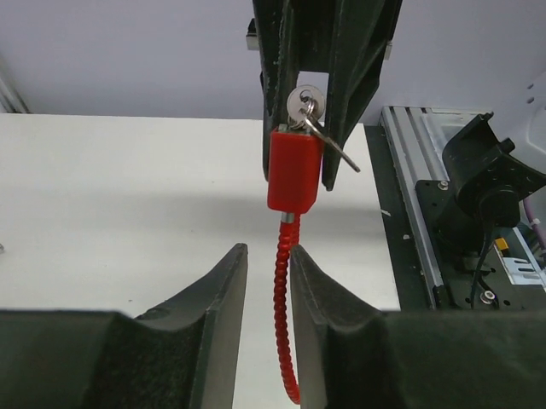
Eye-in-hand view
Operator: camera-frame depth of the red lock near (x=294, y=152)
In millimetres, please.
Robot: approx. 119 millimetres
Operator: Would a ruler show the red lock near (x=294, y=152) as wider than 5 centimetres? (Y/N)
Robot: N
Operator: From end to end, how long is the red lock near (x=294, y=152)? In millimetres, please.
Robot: approx. 29 millimetres
